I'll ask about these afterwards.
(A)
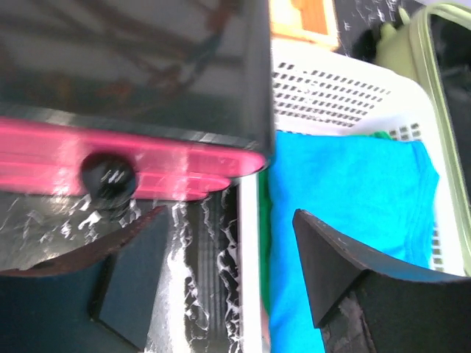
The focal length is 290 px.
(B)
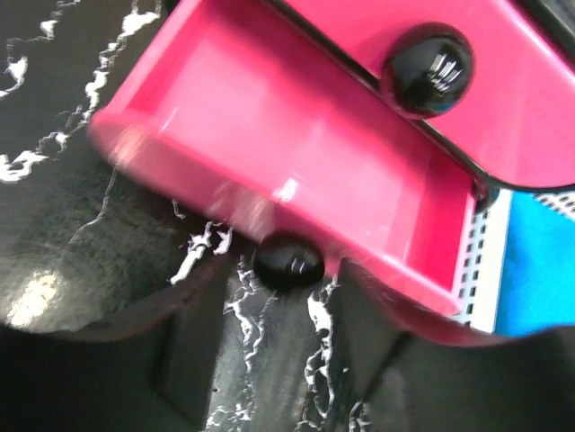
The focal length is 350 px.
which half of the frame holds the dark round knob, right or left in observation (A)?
left
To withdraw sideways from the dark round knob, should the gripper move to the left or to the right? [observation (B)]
left
